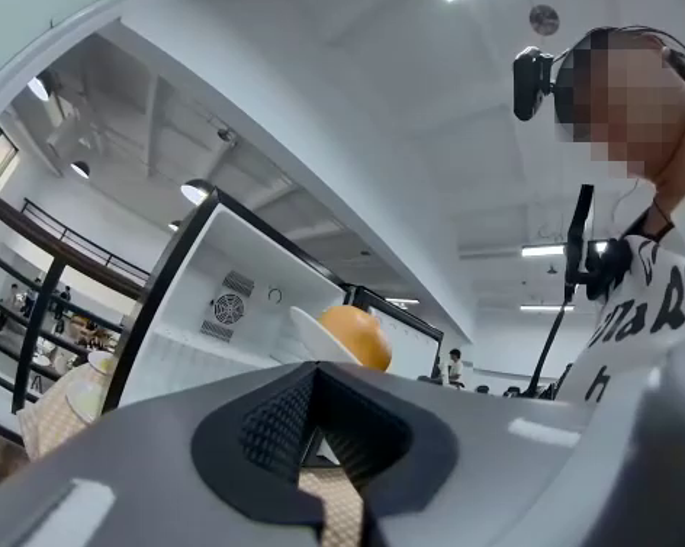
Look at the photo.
camera-nearest of pixel (256, 124) and pixel (341, 151):
pixel (256, 124)
pixel (376, 209) vs pixel (502, 332) closest:
pixel (376, 209)
lens-to-pixel (272, 325) distance:
0.6 meters
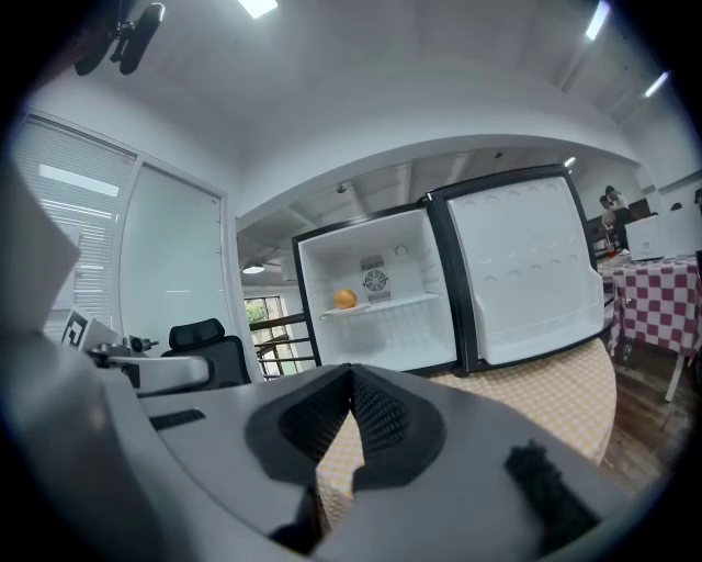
camera-nearest of pixel (336, 131) and pixel (233, 357):
pixel (233, 357)
pixel (441, 374) vs pixel (366, 296) closest:
pixel (441, 374)
lens-to-pixel (201, 282) distance:
1.1 meters
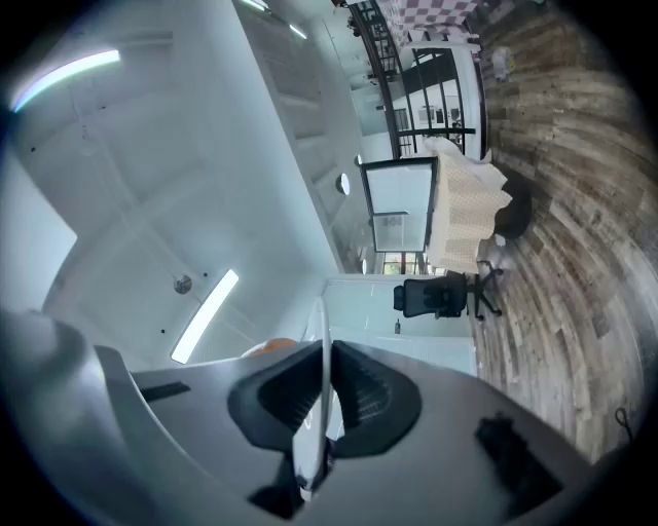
camera-nearest of pixel (203, 232) and pixel (374, 205):
pixel (374, 205)
pixel (289, 218) vs pixel (266, 234) closest:
pixel (289, 218)
lens-to-pixel (276, 331) distance:
2.4 meters
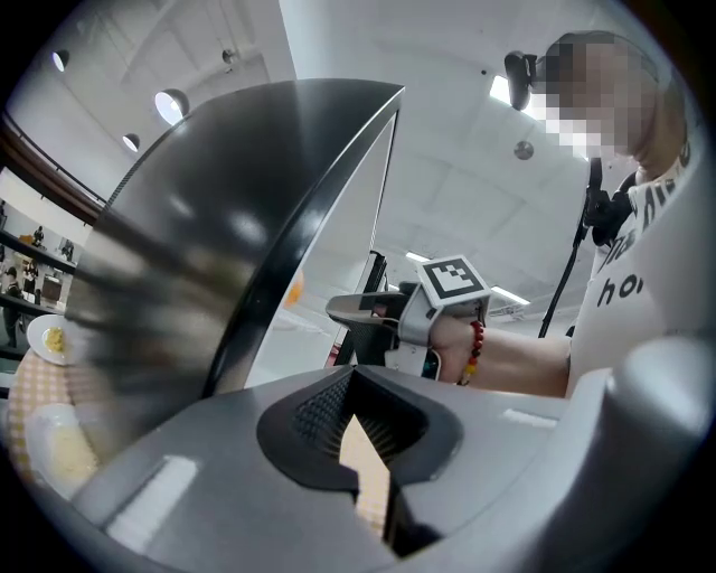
camera-nearest of pixel (430, 148) and pixel (424, 210):
pixel (430, 148)
pixel (363, 347) vs pixel (455, 330) closest:
pixel (455, 330)
lens-to-pixel (462, 149) distance:
1.8 meters
